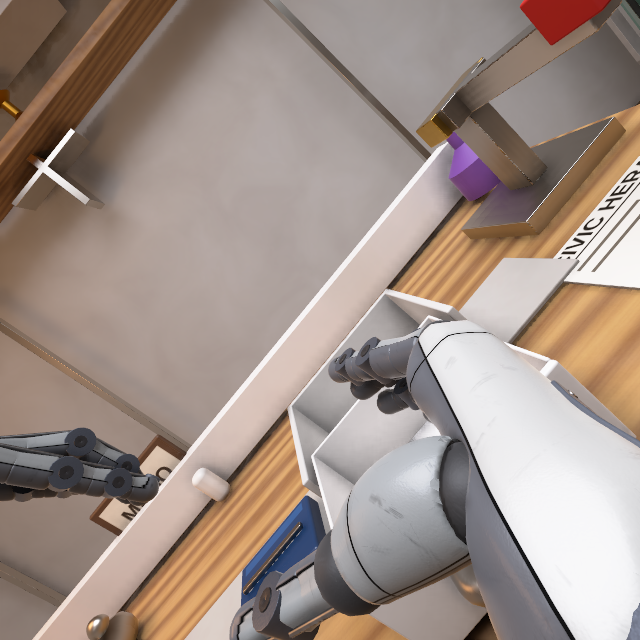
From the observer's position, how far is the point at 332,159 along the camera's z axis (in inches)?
74.35

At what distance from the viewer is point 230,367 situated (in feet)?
6.462

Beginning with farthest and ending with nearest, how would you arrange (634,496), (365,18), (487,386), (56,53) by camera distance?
(365,18), (56,53), (487,386), (634,496)

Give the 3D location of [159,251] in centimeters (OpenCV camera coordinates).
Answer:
(-72.2, -30.8, 183.7)

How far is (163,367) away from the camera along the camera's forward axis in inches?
75.63

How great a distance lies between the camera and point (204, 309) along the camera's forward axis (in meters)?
1.908

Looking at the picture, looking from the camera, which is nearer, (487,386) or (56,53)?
(487,386)

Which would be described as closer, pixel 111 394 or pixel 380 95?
pixel 111 394

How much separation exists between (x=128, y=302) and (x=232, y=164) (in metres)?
0.779

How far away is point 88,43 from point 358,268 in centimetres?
135.9

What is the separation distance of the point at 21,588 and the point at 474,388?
2624 mm

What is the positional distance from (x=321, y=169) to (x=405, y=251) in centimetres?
125.0

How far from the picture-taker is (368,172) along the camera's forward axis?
1.923 meters

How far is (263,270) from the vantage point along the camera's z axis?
192.1 centimetres

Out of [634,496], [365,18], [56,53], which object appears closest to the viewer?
[634,496]

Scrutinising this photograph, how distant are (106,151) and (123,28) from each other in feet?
1.559

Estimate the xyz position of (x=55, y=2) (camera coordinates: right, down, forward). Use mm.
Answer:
(-955, -1147, 1475)

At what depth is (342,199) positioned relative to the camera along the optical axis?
6.314 feet

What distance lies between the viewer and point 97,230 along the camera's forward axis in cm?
178.4

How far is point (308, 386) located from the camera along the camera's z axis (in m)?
0.517

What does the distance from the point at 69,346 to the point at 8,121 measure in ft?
3.142

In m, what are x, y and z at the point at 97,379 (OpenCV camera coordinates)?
(-1.026, 0.275, 1.884)

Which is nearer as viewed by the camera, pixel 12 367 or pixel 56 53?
pixel 56 53
